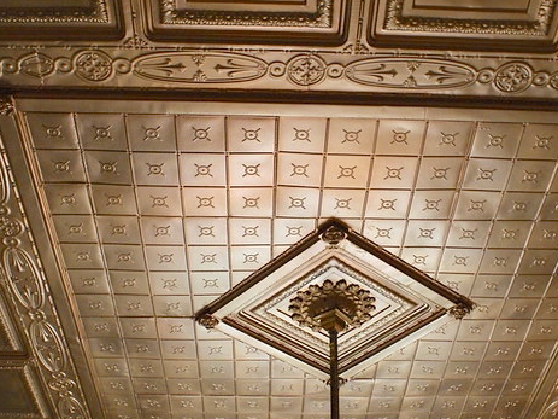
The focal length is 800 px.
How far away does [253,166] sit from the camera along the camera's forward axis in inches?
137

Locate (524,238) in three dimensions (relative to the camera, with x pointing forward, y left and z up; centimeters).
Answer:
(386, -120, -14)

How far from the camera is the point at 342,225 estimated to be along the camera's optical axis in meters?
3.77

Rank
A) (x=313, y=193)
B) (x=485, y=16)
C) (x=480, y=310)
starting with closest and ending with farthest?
(x=485, y=16) < (x=313, y=193) < (x=480, y=310)

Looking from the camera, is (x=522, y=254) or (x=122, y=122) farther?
(x=522, y=254)

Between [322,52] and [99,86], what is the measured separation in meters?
0.89

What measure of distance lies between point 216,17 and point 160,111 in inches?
19.3

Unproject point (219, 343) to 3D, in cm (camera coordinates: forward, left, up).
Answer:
(450, 33, -75)

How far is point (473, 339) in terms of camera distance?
4.50 meters

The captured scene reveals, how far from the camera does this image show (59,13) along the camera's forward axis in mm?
2920

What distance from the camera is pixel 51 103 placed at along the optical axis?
10.6 feet

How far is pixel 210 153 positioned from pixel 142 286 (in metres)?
1.02

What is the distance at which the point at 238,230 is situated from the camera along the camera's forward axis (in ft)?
12.4

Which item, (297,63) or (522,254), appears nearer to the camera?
(297,63)

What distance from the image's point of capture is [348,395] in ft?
16.3

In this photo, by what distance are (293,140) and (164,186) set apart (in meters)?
0.63

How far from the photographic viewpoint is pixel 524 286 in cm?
415

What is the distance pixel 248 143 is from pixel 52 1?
95cm

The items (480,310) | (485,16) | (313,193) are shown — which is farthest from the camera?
(480,310)

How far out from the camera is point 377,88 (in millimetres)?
3191

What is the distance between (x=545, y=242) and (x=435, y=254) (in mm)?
539

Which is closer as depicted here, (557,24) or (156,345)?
(557,24)

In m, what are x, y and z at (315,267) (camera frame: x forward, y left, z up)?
(4.01, -0.18, -0.29)
